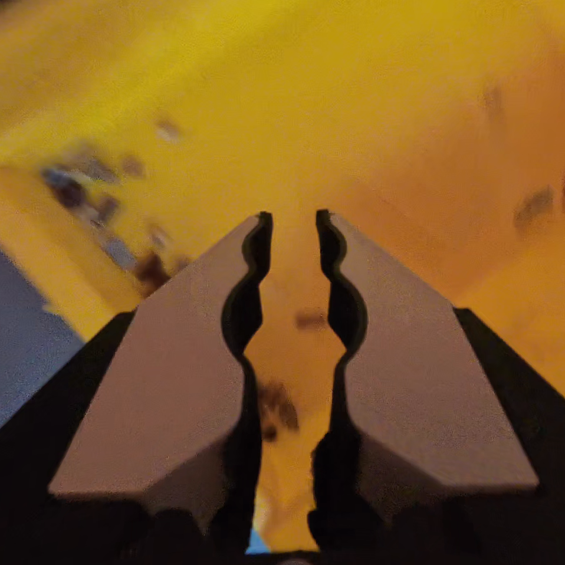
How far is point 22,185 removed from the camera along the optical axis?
0.196 meters

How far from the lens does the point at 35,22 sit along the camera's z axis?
132 mm

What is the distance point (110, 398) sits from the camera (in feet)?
0.259

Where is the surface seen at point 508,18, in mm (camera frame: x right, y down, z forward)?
(123, -145, 247)

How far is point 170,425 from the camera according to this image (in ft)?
0.244

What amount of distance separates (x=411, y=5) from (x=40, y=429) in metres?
0.256

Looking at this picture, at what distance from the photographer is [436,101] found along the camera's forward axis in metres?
0.249

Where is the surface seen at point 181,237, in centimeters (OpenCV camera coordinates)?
(-5.1, -2.4, 24.0)

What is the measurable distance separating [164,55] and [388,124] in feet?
0.389

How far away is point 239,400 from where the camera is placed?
7.8 centimetres

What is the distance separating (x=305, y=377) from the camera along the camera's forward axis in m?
0.263

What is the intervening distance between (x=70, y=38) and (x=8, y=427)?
0.124m

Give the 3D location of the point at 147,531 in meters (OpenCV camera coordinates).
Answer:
(-0.018, 0.032, 0.065)

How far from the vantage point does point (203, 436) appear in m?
0.072

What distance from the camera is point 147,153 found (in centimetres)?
23.1
